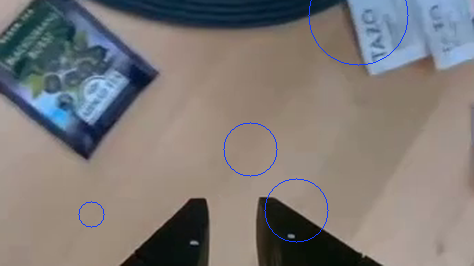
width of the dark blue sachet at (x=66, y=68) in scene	3 in
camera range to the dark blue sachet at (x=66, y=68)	9 in
